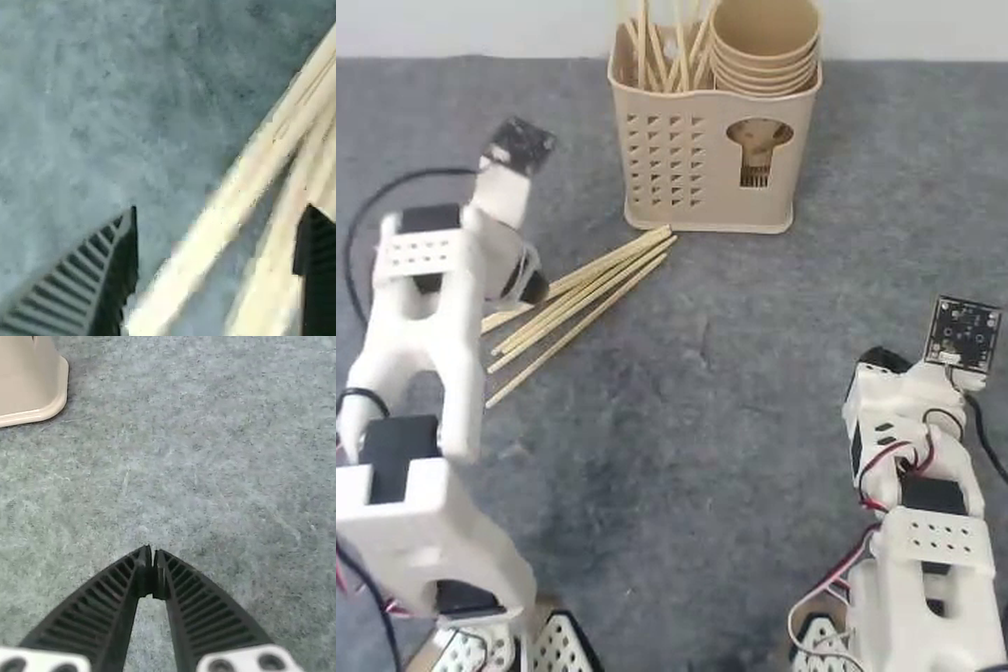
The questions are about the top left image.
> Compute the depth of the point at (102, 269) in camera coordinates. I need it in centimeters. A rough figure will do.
10 centimeters or so.
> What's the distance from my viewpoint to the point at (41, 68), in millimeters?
The camera is 170 millimeters from the point at (41, 68).
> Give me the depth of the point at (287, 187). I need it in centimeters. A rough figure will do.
It's 16 centimeters away.
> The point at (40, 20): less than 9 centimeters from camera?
no
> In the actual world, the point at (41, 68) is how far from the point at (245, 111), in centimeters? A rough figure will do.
Estimated: 7 centimeters.
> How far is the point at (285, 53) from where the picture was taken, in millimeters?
Its depth is about 152 millimeters.
